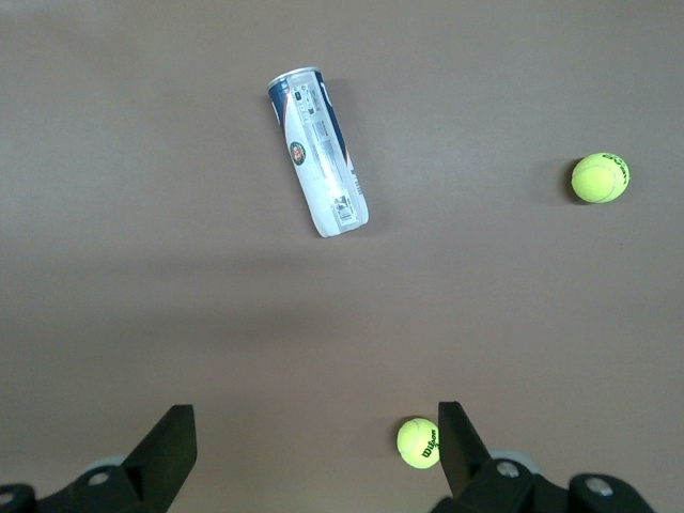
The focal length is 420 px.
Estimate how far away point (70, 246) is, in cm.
61.6
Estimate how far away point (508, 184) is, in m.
0.589
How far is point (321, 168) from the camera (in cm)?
52.3
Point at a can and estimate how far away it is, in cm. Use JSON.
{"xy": [300, 100], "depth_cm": 51.1}
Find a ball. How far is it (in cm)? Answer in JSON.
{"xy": [602, 173], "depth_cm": 53.4}
